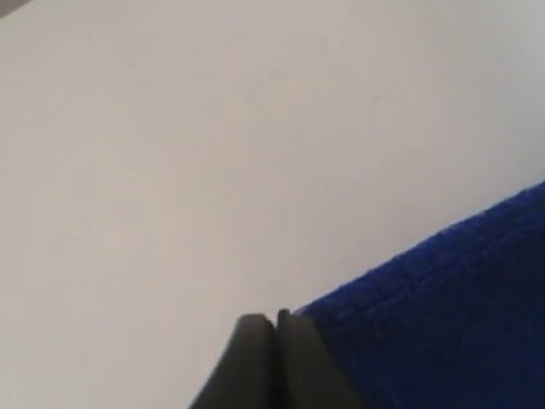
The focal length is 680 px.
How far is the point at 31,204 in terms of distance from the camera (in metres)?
0.263

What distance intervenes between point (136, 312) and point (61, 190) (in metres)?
0.061

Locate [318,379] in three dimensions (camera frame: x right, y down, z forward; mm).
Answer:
(6, 23, 93)

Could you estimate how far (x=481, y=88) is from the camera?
241mm

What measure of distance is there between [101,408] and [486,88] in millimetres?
170

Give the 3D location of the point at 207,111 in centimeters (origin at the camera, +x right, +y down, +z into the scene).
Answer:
(-2.5, -3.6, 26.3)

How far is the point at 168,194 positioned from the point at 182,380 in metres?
0.067

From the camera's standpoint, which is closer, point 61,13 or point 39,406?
point 39,406

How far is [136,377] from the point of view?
0.228 meters

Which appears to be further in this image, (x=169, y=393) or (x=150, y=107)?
(x=150, y=107)

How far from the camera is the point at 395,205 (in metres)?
0.231

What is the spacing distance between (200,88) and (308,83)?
0.142ft

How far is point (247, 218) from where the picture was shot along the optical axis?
24.2 cm

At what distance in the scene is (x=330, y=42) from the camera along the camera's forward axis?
10.36 inches

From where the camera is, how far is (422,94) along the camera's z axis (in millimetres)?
246

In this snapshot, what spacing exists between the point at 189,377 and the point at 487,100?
0.139 metres

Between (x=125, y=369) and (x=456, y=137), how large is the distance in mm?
137

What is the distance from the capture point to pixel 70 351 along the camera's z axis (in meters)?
0.236

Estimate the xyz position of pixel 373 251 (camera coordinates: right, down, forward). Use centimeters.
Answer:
(3.3, 1.6, 22.7)

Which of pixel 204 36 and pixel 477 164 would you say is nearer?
pixel 477 164

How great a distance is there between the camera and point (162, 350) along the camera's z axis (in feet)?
0.753
